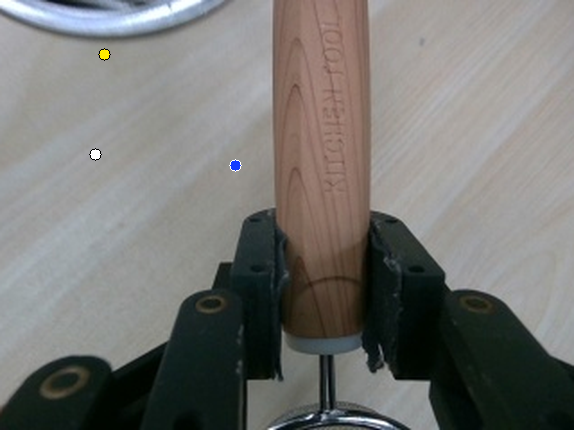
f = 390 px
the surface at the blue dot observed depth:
15.4 centimetres.
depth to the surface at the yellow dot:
15.4 centimetres.
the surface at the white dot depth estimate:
14.7 centimetres.
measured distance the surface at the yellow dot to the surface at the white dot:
4.1 centimetres.
